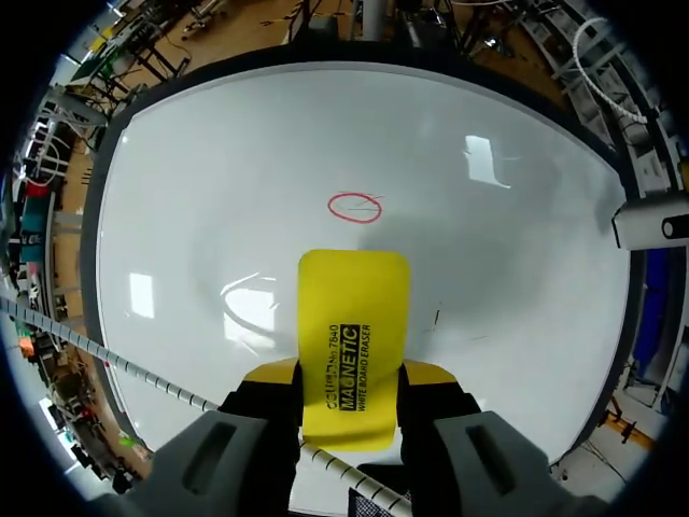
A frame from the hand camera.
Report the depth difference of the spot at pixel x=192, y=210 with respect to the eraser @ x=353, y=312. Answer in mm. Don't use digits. eighty-one millimetres
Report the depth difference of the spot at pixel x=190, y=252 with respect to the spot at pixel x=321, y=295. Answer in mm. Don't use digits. eighty-two millimetres
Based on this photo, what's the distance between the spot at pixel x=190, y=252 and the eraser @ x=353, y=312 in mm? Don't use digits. one hundred seventy-two millimetres
